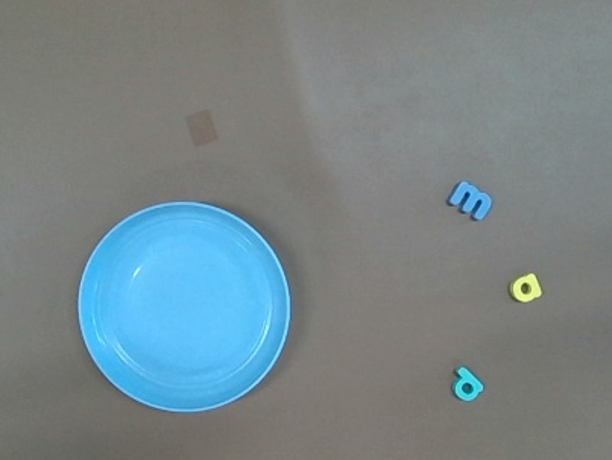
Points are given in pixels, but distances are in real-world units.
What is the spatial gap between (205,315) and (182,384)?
7.2 centimetres

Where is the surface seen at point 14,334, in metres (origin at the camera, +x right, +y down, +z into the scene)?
(-0.287, 0.102, 0.549)

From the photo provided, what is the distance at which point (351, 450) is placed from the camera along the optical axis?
1.888 feet

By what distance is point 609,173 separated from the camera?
0.590 metres

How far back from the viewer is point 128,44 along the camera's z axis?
55.3cm

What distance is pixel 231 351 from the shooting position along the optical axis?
1.836ft

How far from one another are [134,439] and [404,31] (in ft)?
1.544

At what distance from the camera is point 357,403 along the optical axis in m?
0.575

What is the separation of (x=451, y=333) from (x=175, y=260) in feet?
0.910

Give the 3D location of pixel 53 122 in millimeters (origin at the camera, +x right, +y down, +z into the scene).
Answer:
(-239, -102, 549)

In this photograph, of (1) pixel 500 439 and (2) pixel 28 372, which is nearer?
(2) pixel 28 372

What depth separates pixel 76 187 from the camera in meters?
0.552

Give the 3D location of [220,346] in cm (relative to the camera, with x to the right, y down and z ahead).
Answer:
(-8.3, 11.4, 55.9)

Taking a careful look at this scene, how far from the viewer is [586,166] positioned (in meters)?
0.588

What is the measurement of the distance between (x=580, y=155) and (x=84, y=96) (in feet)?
1.549

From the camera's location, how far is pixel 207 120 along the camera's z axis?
0.560 metres

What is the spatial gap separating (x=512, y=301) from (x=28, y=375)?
48.1cm

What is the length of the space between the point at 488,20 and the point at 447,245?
21.0 centimetres

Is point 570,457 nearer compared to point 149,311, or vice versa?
point 149,311

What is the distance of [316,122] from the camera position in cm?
56.8
